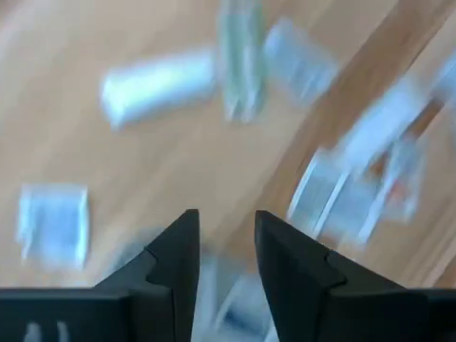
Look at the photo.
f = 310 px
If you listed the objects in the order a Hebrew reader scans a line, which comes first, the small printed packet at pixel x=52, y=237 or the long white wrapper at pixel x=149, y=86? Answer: The long white wrapper.
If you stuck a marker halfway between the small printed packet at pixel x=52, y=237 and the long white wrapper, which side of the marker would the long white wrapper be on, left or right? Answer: Right.
